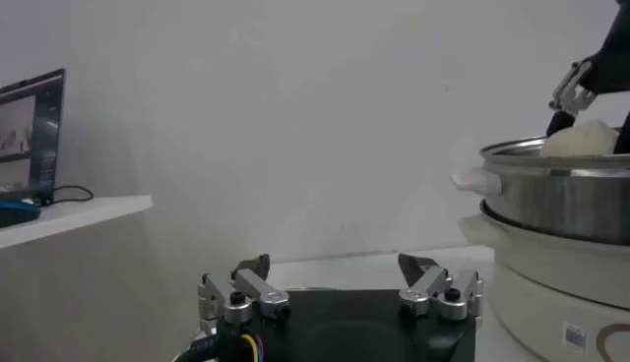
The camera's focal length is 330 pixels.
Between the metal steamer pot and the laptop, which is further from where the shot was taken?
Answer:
The laptop
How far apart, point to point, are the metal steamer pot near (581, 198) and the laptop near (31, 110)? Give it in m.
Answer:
Approx. 0.895m
